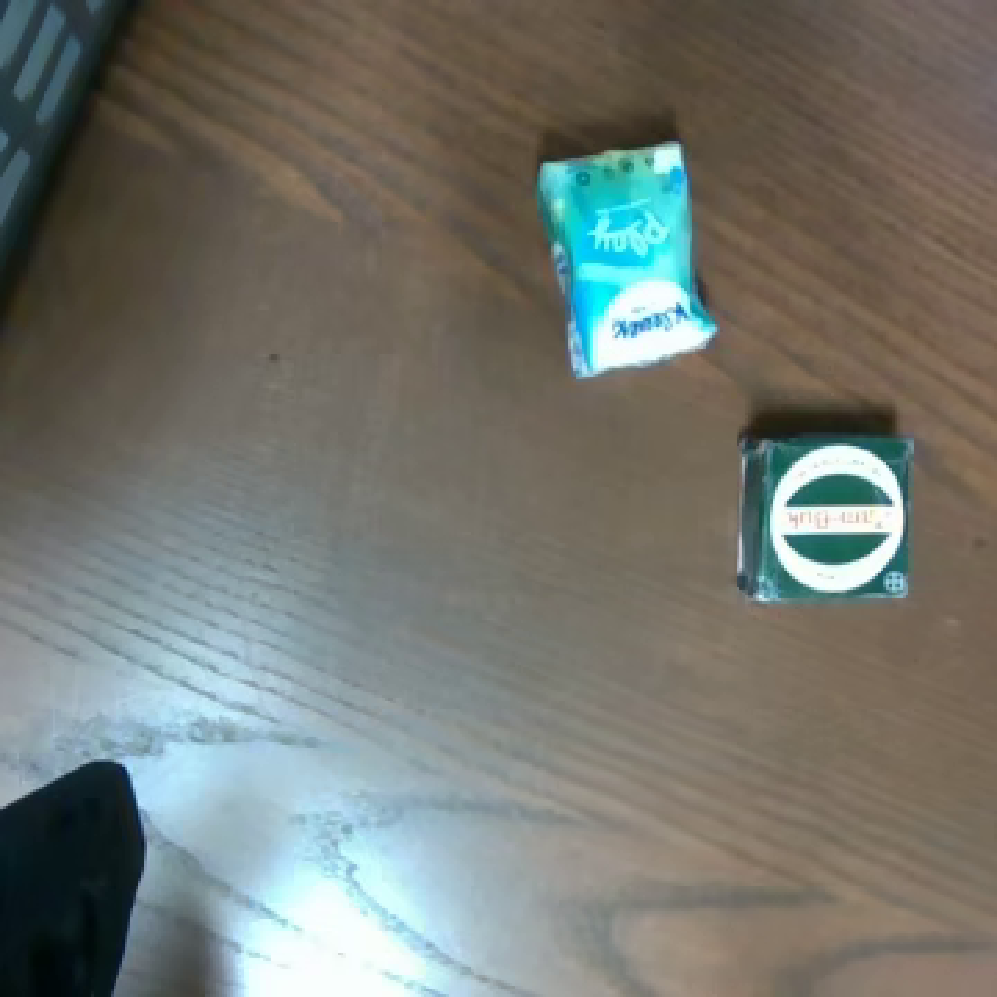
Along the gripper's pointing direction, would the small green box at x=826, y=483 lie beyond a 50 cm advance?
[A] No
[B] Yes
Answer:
A
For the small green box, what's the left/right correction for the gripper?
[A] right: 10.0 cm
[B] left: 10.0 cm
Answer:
A
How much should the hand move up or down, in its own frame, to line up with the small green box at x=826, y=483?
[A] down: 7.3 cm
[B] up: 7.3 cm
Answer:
A
